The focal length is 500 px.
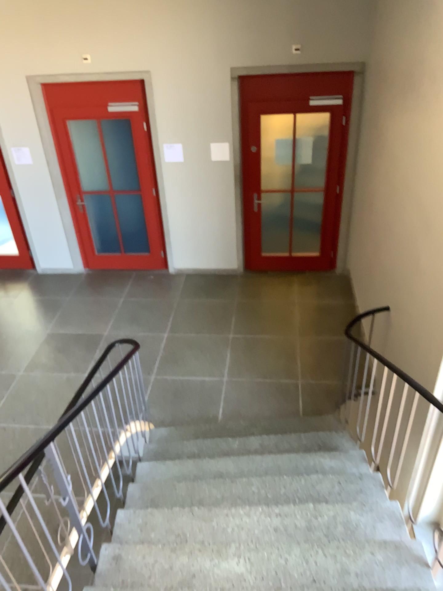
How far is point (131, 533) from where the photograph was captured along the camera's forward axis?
270 centimetres

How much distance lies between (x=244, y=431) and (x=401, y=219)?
6.85ft

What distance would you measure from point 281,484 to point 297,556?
66cm

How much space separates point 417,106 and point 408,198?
619 mm

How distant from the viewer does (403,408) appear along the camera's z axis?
3354mm

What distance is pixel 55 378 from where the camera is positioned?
4938mm

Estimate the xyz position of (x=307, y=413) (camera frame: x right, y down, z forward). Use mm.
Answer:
(759, 1090, 4367)

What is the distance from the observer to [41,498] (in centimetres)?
347

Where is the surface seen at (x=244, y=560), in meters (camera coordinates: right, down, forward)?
(0.12, 1.35, 2.47)

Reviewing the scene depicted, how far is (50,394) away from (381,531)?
10.6ft

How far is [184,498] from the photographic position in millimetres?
2982

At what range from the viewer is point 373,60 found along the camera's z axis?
4.86 metres

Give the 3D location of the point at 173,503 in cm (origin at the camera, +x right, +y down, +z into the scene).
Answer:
(-28, 126, 293)

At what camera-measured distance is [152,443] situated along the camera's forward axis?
397cm

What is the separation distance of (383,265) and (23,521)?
332 centimetres

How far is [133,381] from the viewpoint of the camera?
11.1 feet

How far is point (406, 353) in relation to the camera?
3559 millimetres

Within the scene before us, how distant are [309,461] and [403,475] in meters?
0.66
